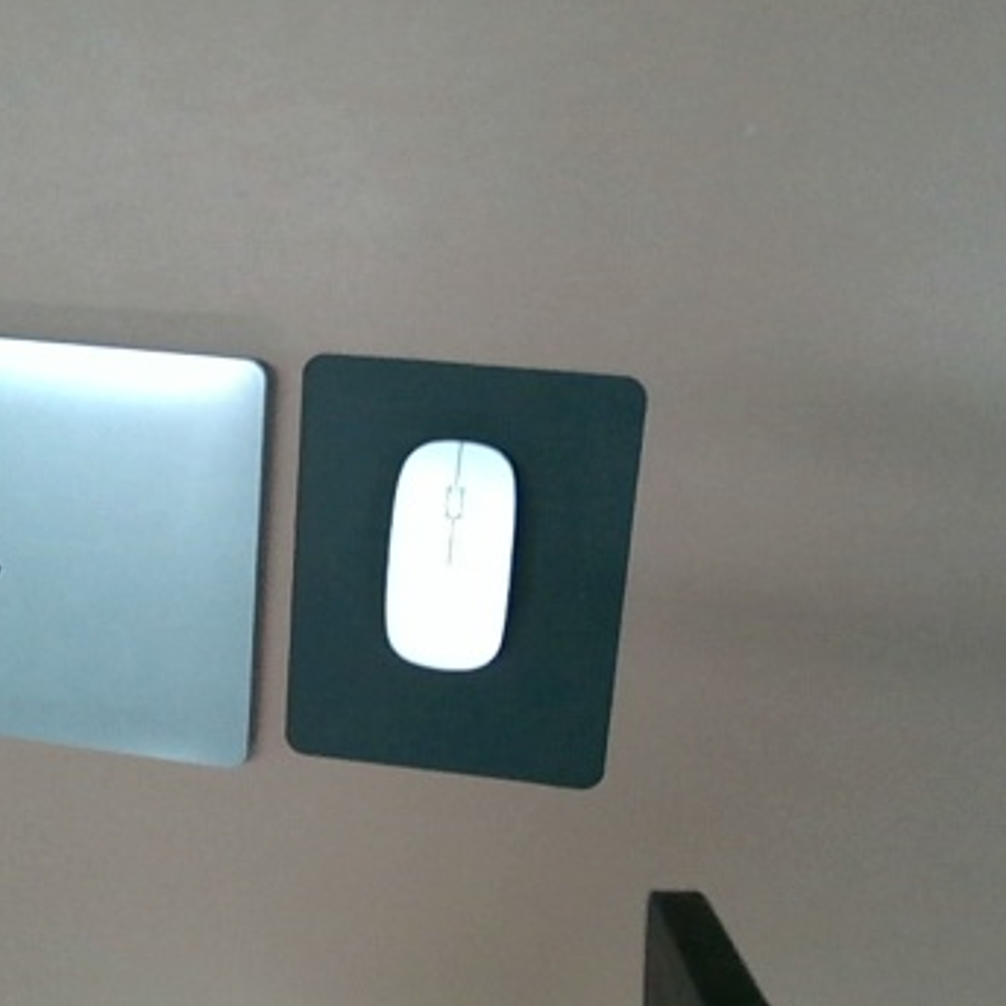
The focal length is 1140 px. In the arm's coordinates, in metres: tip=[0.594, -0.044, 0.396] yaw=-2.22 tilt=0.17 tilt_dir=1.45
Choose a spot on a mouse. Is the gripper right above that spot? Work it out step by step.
Mouse: at (453, 555)
Spot straight below the gripper: (478, 510)
Error right in the image ≈ -0.012 m
Error up in the image ≈ -0.022 m
Image right, in the arm's axes = (cos(yaw), sin(yaw)) = (cos(-2.22), sin(-2.22)) = (-0.605, -0.797)
Image up, in the arm's axes = (-sin(yaw), cos(yaw)) = (0.797, -0.605)
Move = error right × image right + error up × image up = -0.012 × (-0.605, -0.797) + (-0.022) × (0.797, -0.605) = (-0.010, 0.023) m
New position = tip + move = (0.594, -0.044) + (-0.010, 0.023) = (0.584, -0.021) m
Length of the move = √((-0.010)² + 0.023²) = 0.025 m
Lined up (within 0.02 m)? 0.025 ≥ 0.02, so no
